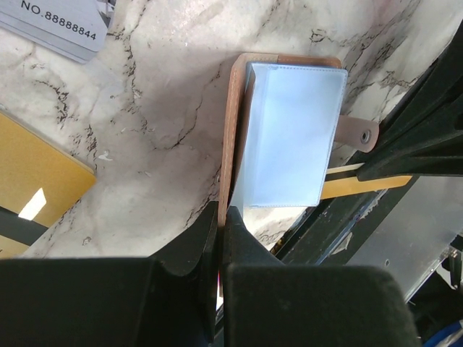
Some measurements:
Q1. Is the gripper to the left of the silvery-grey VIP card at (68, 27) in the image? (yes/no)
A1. No

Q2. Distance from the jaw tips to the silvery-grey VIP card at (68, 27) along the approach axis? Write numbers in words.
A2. Thirty-three millimetres

